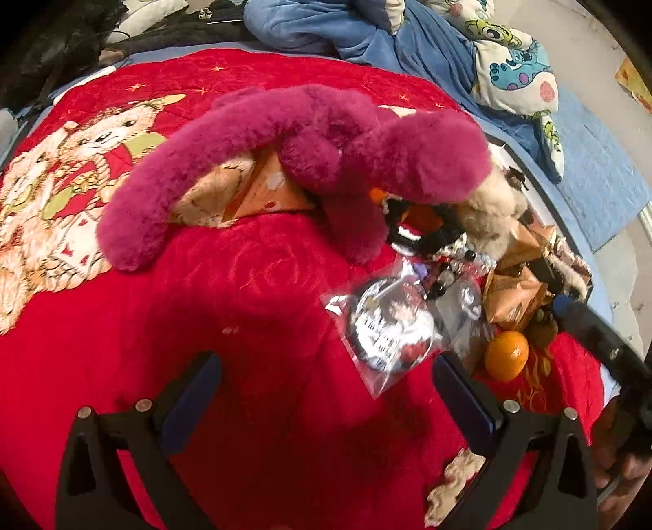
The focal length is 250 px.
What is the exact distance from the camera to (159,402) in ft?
0.209

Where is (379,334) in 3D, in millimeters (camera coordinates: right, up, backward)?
(29, -31, -134)

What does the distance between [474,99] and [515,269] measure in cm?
76.3

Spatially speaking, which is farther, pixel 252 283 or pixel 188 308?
pixel 252 283

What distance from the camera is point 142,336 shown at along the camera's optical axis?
0.324 feet

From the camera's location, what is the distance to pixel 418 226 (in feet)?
0.587

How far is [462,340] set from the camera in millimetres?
151

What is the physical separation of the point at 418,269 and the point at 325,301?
6.9 cm

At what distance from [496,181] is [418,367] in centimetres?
15.6

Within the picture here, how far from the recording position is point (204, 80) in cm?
24.0

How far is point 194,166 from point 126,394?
0.114 m

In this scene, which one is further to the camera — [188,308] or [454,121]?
[188,308]

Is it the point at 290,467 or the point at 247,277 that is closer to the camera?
the point at 290,467

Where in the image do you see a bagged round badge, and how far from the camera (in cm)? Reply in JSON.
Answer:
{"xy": [387, 321], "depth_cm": 13.7}

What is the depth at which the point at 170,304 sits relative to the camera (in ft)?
0.365

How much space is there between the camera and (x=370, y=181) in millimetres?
103

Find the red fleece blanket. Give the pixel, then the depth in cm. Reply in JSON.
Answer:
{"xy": [252, 309], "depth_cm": 12.7}

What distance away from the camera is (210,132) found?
3.39 inches

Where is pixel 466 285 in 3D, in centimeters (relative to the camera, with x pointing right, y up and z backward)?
(10.6, -0.5, -16.9)
